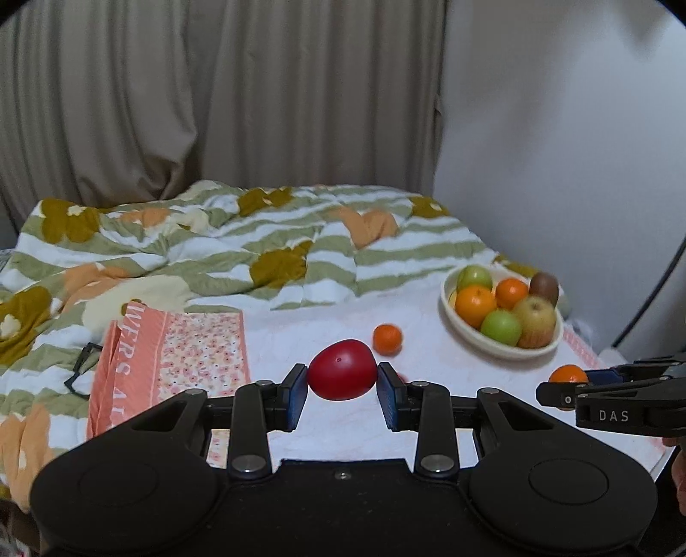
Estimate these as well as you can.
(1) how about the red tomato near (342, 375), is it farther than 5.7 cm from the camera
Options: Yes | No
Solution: Yes
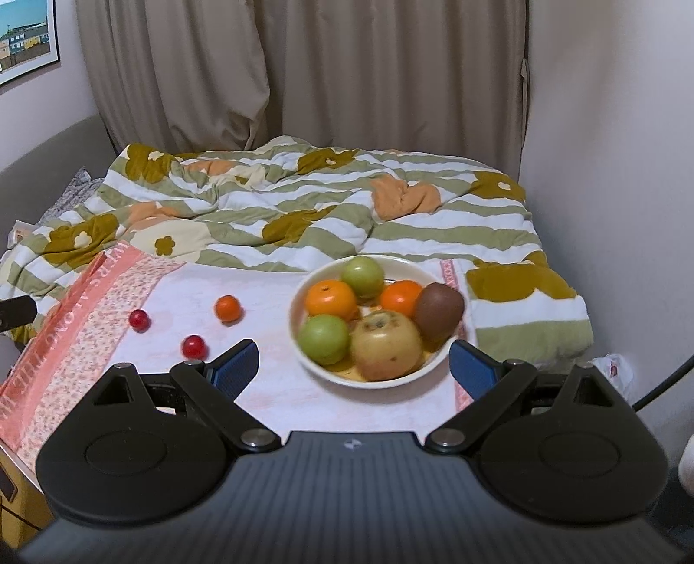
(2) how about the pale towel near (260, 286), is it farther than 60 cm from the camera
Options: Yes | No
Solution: No
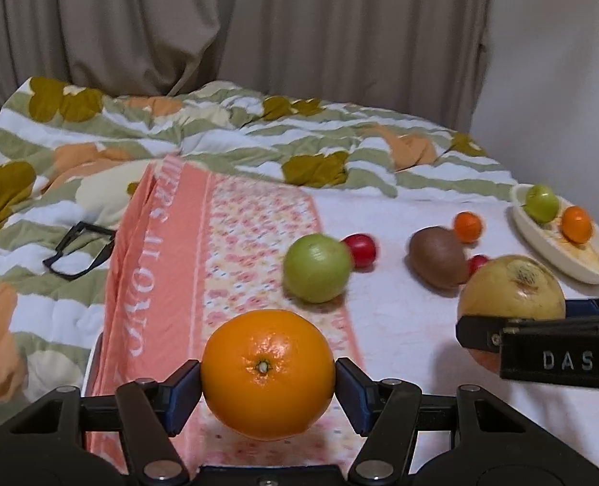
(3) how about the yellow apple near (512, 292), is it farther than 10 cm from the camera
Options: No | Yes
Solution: Yes
